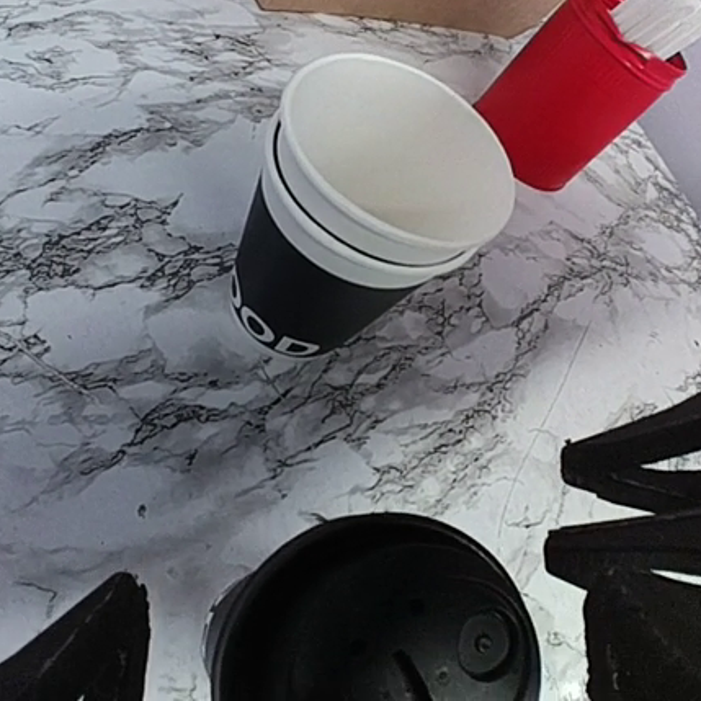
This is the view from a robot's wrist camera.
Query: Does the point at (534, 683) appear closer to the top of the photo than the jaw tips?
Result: No.
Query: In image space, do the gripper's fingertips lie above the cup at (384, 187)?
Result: No.
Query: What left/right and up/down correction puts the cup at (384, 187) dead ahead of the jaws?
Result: Move the gripper 0.4in right and 1.6in up.
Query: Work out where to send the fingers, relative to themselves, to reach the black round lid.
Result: 0.2in right, 0.7in down and 0.5in forward, gripper frame.
